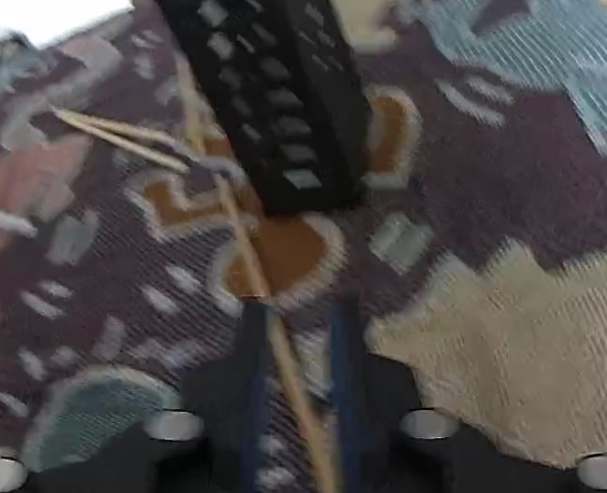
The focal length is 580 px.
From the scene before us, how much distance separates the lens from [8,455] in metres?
0.214

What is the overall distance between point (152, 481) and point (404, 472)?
33 millimetres

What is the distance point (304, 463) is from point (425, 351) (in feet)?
0.175

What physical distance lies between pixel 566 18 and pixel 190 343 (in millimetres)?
256

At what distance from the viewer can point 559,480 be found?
0.226ft

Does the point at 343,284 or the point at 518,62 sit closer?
the point at 343,284

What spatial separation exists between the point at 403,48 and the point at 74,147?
9.45 inches

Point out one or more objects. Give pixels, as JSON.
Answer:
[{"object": "chopstick", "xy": [285, 348]}]

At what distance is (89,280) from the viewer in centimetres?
27.7

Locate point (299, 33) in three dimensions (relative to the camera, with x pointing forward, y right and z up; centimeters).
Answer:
(19.5, -0.1, 7.6)

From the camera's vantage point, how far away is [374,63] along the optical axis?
32.0cm

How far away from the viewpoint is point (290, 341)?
210 mm

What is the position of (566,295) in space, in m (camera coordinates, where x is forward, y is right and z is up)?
(0.178, 0.087, -0.018)

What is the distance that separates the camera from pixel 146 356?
0.753ft

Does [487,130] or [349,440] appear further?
[487,130]

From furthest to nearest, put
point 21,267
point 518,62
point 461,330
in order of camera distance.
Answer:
1. point 21,267
2. point 518,62
3. point 461,330

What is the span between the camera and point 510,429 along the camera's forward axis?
15.6cm

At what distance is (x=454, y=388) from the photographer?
17.3 centimetres
